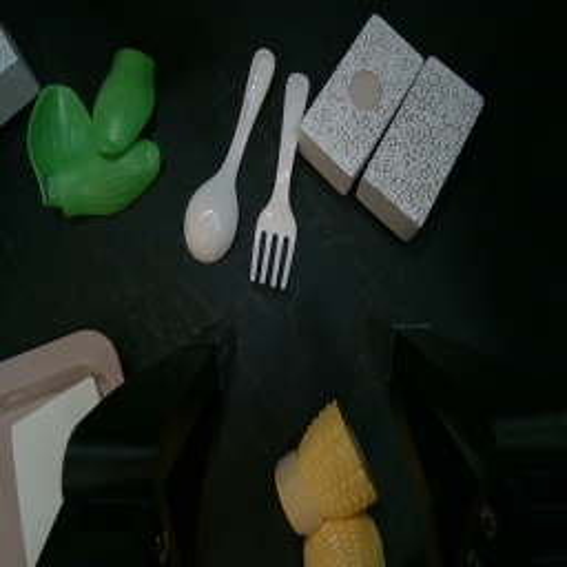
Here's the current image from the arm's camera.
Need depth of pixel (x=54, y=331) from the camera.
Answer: 0.175 m
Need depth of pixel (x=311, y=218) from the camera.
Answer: 0.184 m
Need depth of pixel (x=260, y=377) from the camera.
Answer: 0.170 m
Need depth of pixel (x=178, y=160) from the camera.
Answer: 0.190 m
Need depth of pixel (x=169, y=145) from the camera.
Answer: 0.192 m
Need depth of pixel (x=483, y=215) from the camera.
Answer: 0.184 m
